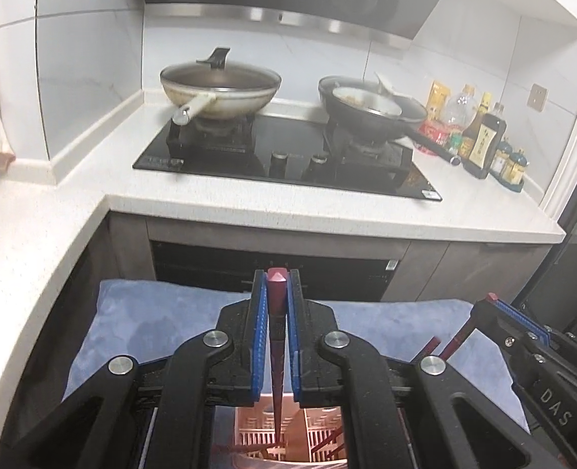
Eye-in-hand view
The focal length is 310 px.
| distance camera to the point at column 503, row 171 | 92.8 cm. |
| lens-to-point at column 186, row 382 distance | 6.6 cm. |
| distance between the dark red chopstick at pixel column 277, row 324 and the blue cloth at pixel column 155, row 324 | 36.2 cm. |
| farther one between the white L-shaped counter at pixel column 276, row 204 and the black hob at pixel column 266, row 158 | The black hob. |
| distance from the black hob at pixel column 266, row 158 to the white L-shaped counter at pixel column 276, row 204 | 18.8 cm. |
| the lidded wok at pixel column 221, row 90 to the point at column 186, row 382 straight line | 66.3 cm. |
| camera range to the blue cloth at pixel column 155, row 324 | 41.6 cm. |
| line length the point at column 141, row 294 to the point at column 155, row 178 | 26.8 cm. |
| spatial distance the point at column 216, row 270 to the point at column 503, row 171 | 102.6 cm. |
